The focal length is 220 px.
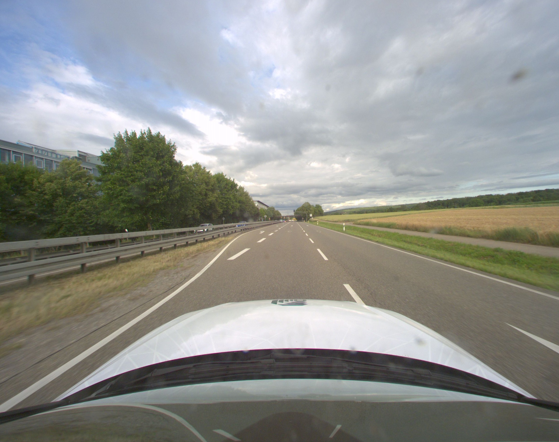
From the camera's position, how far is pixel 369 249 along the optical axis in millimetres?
10285

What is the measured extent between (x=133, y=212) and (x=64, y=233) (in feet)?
31.5

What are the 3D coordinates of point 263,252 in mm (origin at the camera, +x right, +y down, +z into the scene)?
(-740, 1421, 10022)

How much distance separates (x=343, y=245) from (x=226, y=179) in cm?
4790

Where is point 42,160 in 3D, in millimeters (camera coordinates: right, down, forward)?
(-39466, -9915, 36899)

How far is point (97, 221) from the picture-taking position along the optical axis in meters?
26.9

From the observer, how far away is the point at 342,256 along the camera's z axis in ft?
28.0

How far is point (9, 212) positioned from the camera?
2572cm

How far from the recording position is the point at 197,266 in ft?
24.3

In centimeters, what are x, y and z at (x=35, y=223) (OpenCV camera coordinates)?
(-2826, 26, 2584)

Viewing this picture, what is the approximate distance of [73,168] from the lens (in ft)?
92.5

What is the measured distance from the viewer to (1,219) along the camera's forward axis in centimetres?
2141

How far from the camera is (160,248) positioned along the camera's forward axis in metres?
11.0

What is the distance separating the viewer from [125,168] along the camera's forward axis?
23.2m

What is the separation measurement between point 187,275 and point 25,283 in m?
3.97

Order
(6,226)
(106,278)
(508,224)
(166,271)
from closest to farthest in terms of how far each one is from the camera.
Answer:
(106,278)
(166,271)
(508,224)
(6,226)

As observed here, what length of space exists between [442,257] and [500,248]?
6431 millimetres

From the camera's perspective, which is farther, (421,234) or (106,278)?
(421,234)

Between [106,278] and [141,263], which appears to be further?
[141,263]

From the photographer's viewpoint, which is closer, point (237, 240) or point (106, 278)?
point (106, 278)

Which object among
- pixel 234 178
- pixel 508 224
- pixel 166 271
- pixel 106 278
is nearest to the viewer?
pixel 106 278

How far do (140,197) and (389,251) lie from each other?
25.3 m

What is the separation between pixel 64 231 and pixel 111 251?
27656 millimetres
